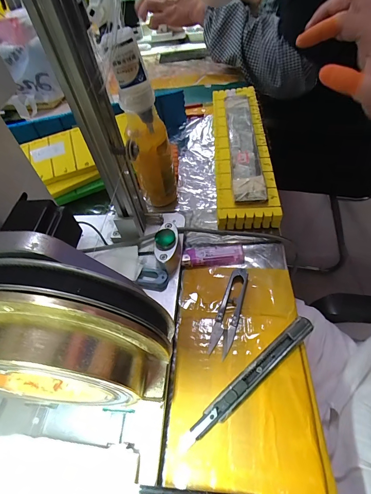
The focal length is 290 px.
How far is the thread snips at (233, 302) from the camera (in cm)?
31.9
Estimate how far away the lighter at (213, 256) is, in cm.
36.3
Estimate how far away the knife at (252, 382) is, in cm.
26.9
